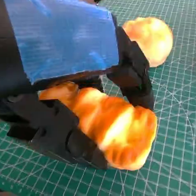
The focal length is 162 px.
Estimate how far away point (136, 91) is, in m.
0.128
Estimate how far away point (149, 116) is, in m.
0.135
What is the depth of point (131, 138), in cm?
12.6
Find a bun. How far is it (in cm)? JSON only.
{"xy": [149, 39], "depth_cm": 19.9}
